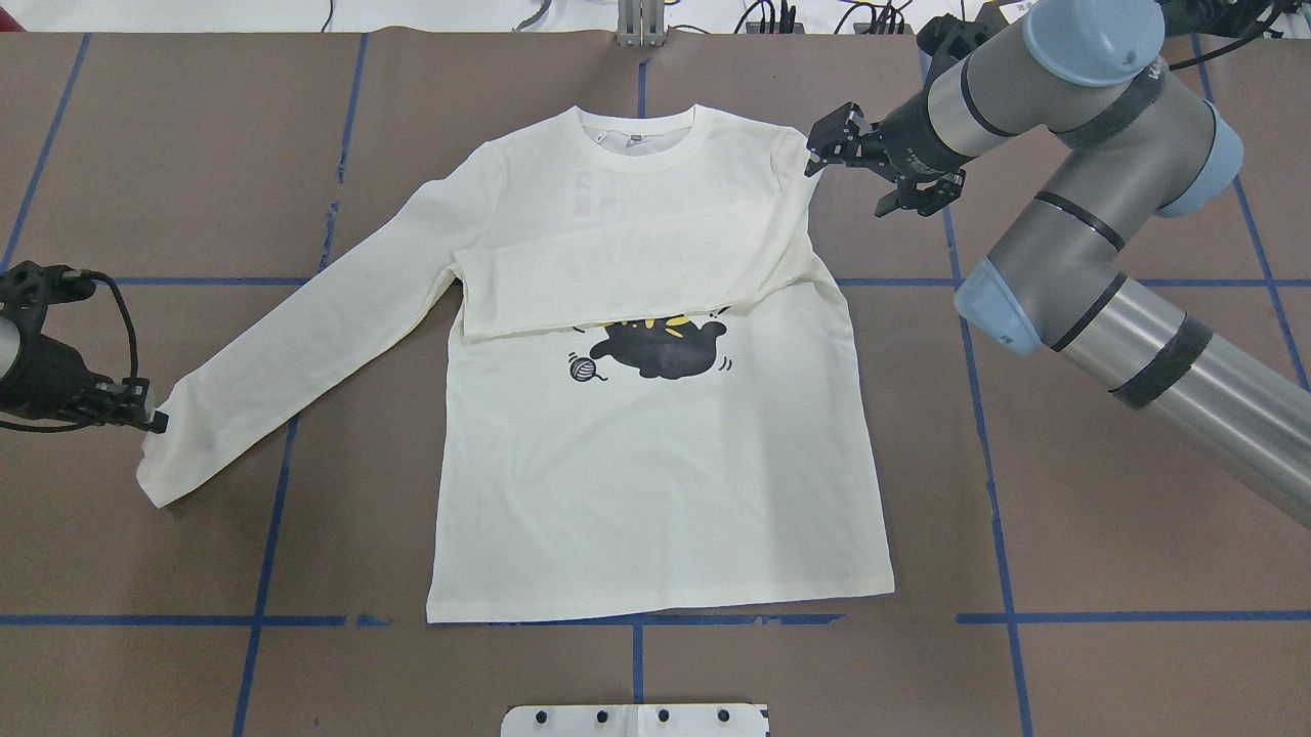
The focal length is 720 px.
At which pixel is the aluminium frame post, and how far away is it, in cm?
(640, 23), 99.2 cm
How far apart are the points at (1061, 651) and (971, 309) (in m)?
0.435
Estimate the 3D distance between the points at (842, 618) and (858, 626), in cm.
1.9
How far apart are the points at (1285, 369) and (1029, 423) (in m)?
0.334
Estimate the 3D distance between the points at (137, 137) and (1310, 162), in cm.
159.8
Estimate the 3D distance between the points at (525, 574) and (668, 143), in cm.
58.3
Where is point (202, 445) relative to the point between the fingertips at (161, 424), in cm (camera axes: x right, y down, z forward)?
1.4, 2.8, 4.7
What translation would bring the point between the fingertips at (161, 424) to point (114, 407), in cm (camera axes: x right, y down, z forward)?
0.0, -2.1, -6.6
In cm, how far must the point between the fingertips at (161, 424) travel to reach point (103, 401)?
9.9
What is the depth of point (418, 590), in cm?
76.3
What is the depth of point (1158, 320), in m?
0.513
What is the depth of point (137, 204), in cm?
93.3
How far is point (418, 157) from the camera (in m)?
0.966
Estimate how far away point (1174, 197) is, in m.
0.529
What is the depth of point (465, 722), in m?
0.721
